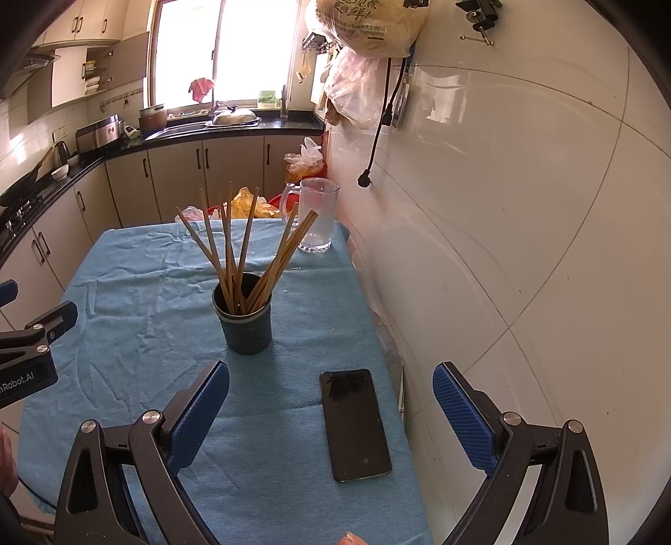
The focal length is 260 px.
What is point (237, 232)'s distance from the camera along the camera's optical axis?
0.589m

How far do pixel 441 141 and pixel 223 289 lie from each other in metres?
0.440

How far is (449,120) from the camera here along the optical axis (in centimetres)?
34.0

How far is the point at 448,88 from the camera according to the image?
314 mm

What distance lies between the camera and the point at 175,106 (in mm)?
1357

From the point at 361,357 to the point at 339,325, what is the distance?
0.071m

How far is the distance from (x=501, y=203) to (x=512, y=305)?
0.138 metres

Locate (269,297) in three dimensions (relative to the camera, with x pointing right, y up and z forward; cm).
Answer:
(-8.1, -0.9, 33.5)

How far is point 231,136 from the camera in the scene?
1191mm

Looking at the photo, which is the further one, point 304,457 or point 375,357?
point 375,357

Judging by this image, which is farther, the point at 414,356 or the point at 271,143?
the point at 271,143

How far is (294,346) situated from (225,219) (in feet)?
0.719

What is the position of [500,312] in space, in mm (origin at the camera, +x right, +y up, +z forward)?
(232, -31, 297)

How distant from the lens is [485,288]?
32.4cm

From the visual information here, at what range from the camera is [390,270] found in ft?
2.089

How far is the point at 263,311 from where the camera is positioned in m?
0.322

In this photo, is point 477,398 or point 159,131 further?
point 159,131
